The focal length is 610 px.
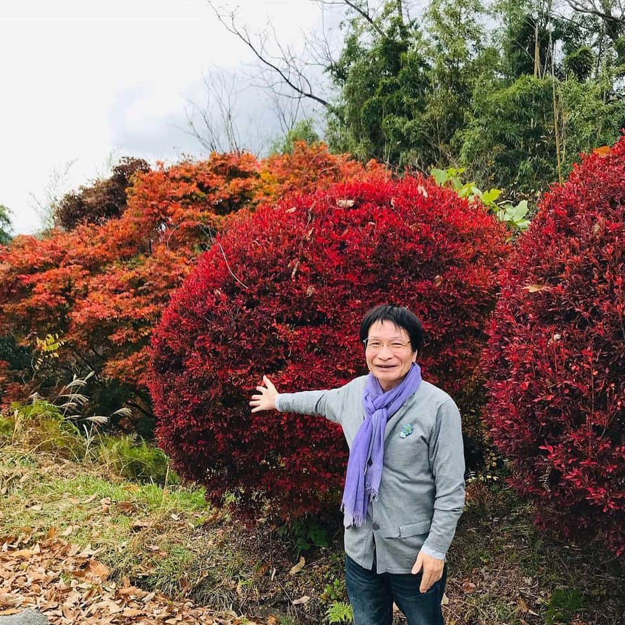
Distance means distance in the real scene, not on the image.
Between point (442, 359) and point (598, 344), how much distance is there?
110 centimetres

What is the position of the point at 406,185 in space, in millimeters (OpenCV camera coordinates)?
(587, -793, 3868)

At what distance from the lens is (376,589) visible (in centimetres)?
222

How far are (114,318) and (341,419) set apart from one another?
476 cm

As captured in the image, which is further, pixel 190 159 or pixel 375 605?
pixel 190 159

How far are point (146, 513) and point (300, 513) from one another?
1792 millimetres

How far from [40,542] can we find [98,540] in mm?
492

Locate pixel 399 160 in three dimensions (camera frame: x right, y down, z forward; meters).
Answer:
(2.09, -3.65, 14.89)

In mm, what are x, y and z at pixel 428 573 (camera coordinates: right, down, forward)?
(384, 866, 2013)

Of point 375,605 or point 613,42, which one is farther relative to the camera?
point 613,42

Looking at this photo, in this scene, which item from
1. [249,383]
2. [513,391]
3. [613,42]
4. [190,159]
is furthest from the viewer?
[613,42]

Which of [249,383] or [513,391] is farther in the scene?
[249,383]

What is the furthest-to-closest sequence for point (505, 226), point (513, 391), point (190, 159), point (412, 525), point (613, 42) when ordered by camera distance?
point (613, 42)
point (190, 159)
point (505, 226)
point (513, 391)
point (412, 525)

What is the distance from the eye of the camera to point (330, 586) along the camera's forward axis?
3.50 metres

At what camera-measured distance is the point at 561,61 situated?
13.7 meters

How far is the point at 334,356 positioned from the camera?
338 cm

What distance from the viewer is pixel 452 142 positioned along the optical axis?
13.7 meters

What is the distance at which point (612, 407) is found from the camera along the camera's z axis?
238cm

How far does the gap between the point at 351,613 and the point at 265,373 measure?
140 centimetres

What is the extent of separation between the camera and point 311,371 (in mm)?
3327

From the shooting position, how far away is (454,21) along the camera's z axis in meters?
15.1

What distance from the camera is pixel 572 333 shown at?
252 centimetres

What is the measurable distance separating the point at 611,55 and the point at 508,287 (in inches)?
525
